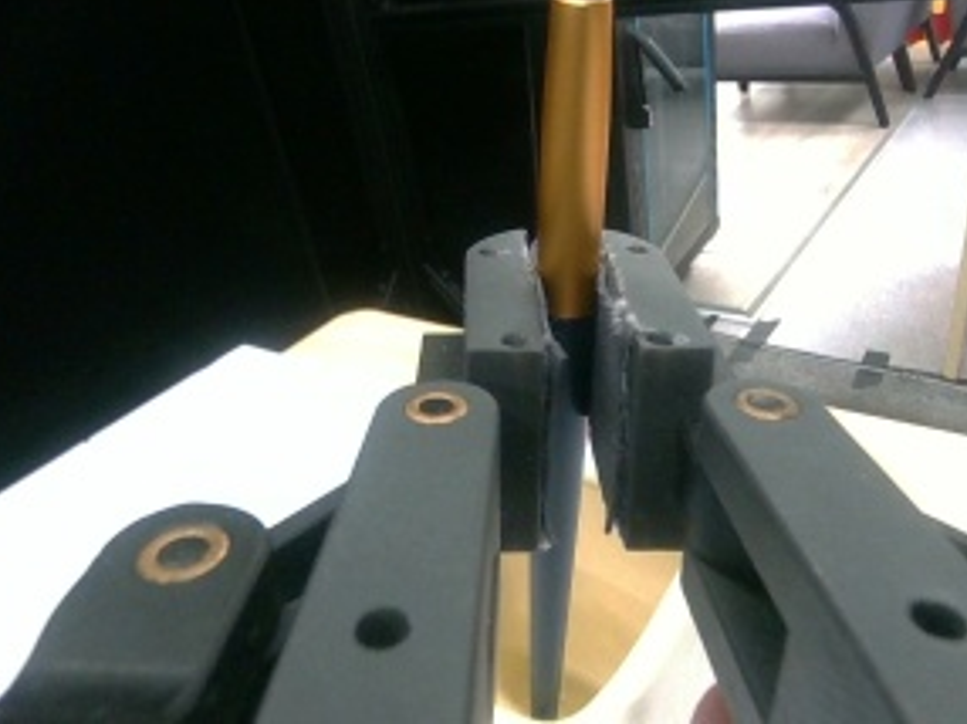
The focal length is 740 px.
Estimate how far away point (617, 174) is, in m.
1.500
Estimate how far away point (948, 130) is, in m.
2.812
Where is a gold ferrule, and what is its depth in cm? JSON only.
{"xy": [579, 21], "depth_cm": 9.5}
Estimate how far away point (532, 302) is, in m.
0.095
